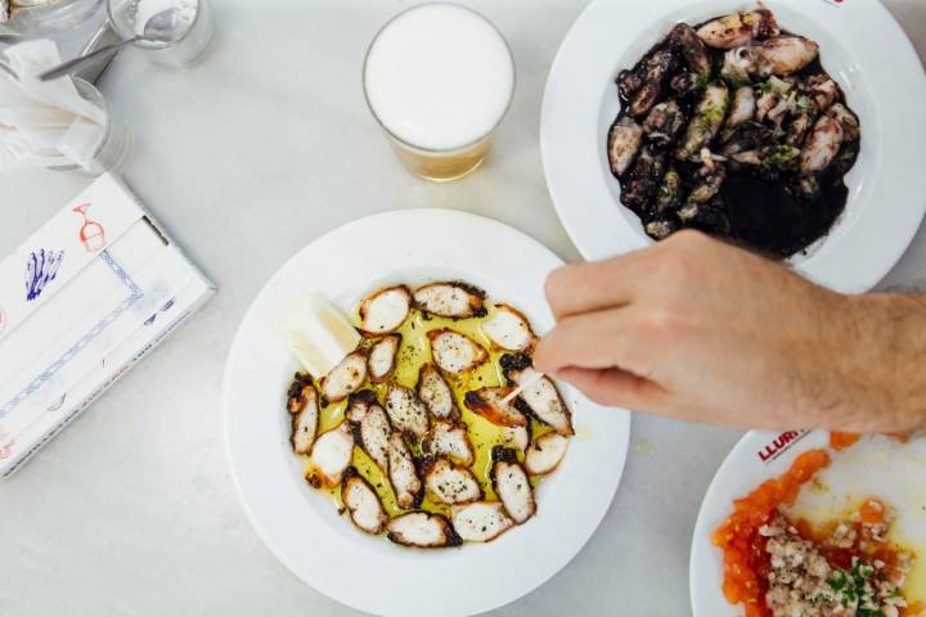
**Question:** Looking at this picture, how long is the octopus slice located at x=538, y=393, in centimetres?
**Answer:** Approximately 6 centimetres.

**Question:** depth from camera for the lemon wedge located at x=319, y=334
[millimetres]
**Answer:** Approximately 676 millimetres.

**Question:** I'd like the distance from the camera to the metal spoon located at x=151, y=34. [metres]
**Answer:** Approximately 0.70 metres.

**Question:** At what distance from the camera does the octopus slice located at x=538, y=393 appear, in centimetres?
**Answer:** Approximately 68 centimetres.

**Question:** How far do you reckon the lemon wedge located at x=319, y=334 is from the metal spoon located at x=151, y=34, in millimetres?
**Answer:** Approximately 198 millimetres.

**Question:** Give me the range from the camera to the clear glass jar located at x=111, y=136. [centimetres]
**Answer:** Approximately 69 centimetres.

